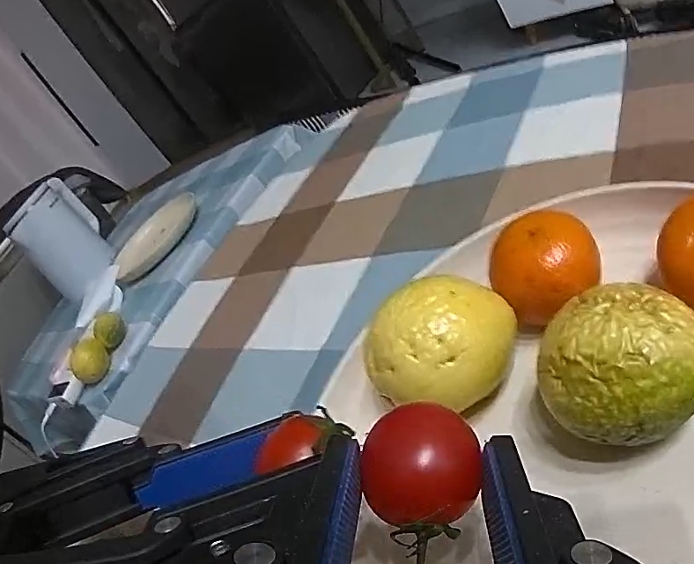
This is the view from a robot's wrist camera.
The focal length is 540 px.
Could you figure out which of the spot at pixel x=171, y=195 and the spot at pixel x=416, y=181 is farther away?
spot at pixel x=171, y=195

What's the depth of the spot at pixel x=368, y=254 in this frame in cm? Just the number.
30.9

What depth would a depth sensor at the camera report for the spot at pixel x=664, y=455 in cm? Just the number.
13.2

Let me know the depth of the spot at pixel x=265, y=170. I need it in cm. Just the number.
87.3

